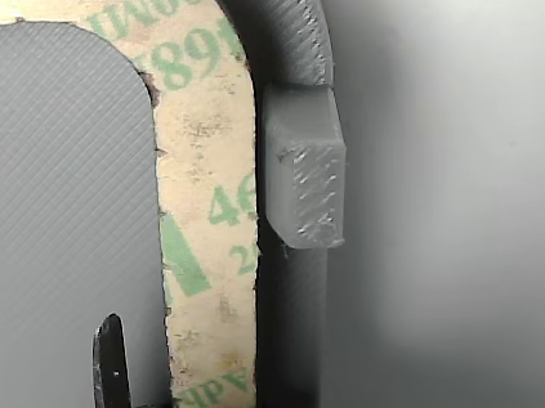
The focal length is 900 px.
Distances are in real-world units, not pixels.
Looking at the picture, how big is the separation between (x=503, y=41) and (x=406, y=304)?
0.193 ft

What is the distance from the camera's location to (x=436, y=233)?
175 mm

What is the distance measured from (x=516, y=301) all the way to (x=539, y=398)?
0.093ft

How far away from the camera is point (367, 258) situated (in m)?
0.18

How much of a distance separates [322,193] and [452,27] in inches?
2.94

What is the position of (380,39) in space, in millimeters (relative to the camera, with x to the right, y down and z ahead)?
(20, -30, 159)

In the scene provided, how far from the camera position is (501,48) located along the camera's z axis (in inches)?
6.26

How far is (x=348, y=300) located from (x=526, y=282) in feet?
0.12

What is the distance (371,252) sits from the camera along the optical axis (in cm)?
17.7

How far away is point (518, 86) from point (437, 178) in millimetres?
24

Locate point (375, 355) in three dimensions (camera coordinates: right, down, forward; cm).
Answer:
(2.2, 3.2, 18.8)

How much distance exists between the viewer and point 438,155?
168 mm

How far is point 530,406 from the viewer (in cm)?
19.4

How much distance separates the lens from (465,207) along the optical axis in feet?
0.57

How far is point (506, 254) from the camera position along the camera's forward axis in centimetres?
17.7

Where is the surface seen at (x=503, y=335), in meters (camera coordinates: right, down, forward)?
(0.050, 0.028, 0.186)

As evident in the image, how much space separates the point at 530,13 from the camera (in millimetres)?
156

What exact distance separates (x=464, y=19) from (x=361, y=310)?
6.4cm
